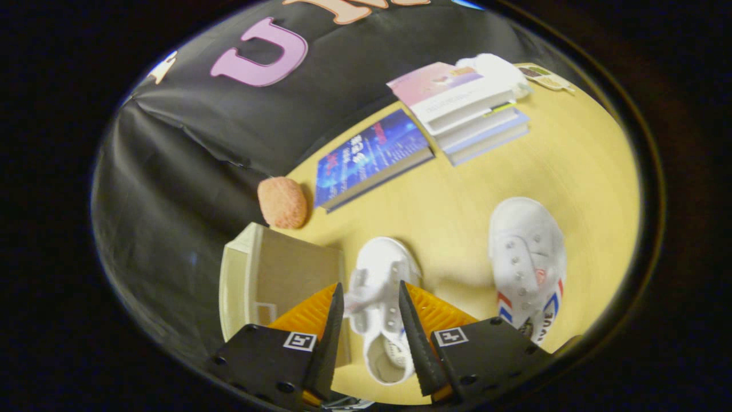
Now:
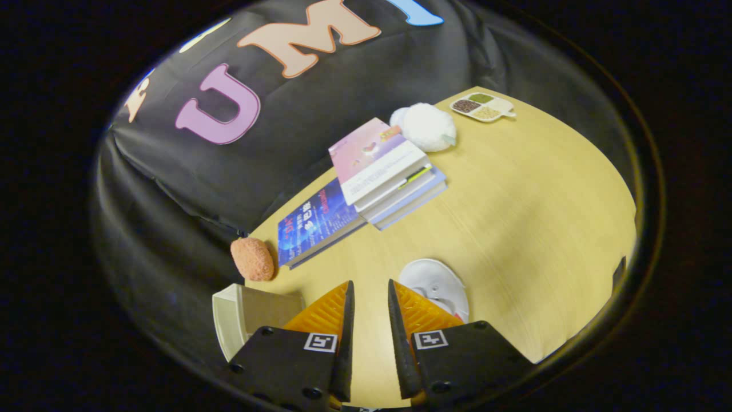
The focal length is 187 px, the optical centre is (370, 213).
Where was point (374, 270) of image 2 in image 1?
[446, 215]
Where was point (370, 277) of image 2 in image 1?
[439, 222]
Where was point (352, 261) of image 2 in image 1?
[415, 202]
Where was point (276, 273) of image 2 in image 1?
[309, 218]
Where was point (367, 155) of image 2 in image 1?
[439, 84]
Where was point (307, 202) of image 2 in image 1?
[357, 136]
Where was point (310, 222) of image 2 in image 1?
[360, 155]
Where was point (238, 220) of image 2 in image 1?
[270, 165]
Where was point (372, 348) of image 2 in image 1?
hidden
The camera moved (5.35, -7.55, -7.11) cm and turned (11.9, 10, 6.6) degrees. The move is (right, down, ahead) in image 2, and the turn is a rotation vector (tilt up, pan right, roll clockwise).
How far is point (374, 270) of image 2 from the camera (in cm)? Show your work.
In image 1: (446, 215)
Lens distortion: too large to triangulate
Estimated depth ≈ 32.9 cm
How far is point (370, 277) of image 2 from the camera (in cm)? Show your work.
In image 1: (439, 222)
Lens distortion: too large to triangulate
Estimated depth ≈ 32.6 cm
